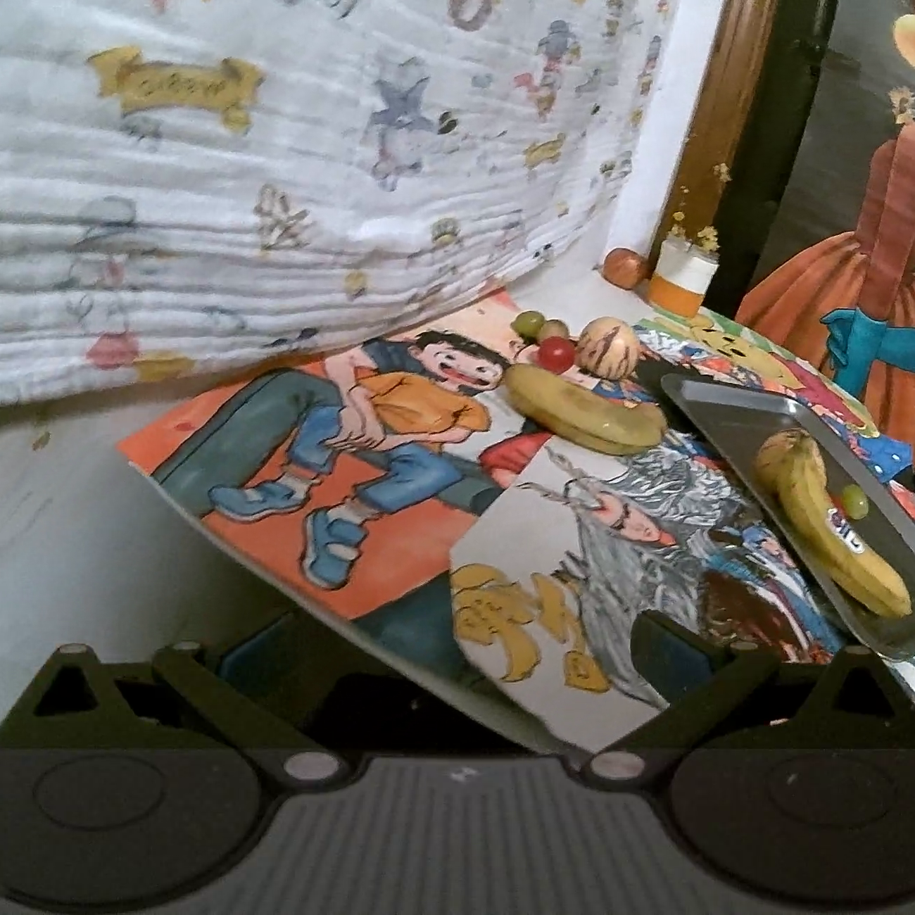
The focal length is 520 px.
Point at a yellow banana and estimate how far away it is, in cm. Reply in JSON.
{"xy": [598, 424], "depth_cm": 29.1}
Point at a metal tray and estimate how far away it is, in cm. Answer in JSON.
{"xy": [735, 417], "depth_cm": 41.6}
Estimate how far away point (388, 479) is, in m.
0.24
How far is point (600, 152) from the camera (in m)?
0.45
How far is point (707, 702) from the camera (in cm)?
6.9
